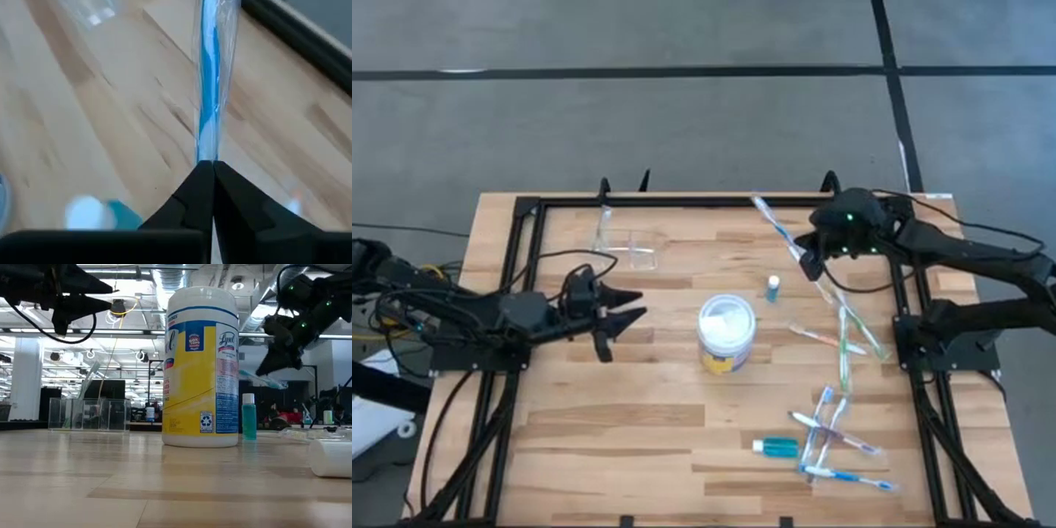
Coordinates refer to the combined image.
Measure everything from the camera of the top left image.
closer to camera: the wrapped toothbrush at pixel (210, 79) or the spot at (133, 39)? The wrapped toothbrush at pixel (210, 79)
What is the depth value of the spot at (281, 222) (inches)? About 2.4 in
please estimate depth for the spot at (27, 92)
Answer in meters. About 0.339 m
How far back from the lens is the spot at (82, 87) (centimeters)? About 33.0 cm
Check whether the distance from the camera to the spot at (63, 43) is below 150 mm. No
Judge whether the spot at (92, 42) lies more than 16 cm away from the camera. Yes
